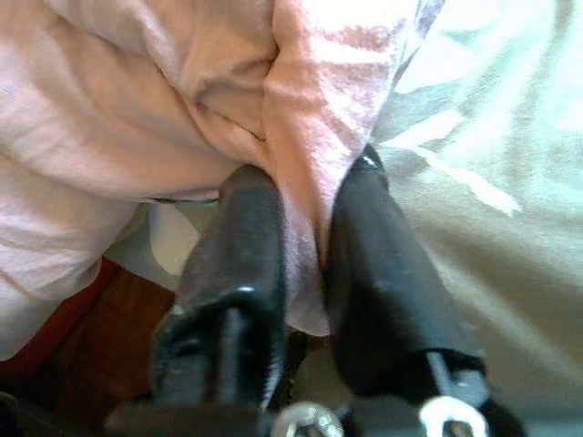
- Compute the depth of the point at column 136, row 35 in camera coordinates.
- Maybe 8.4 centimetres.
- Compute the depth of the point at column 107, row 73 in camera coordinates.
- Maybe 9.9 centimetres.
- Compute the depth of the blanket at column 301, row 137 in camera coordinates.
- Maybe 6.5 centimetres.
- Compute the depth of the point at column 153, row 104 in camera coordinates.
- Maybe 9.4 centimetres.
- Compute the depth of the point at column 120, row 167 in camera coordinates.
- Maybe 11.1 centimetres.
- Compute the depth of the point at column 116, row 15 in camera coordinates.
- Maybe 8.3 centimetres.
